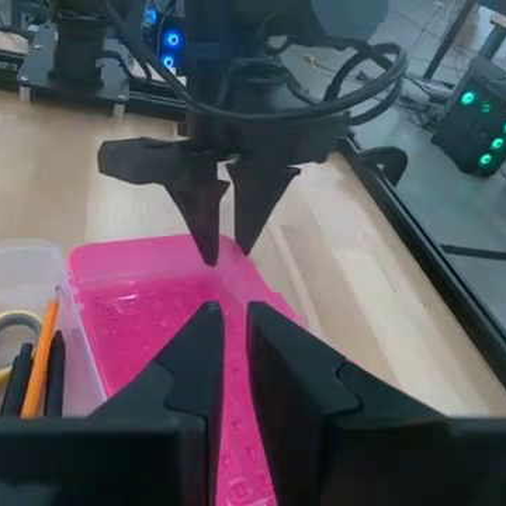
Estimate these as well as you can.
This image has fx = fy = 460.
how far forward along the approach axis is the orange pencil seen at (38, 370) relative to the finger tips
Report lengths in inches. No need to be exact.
5 inches

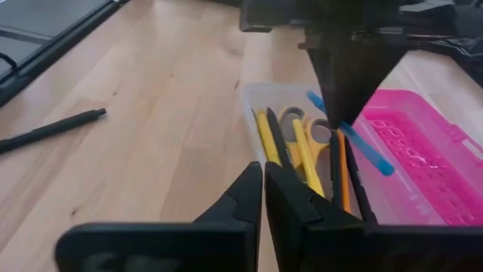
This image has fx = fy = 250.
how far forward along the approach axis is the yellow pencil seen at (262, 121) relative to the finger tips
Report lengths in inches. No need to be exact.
7 inches

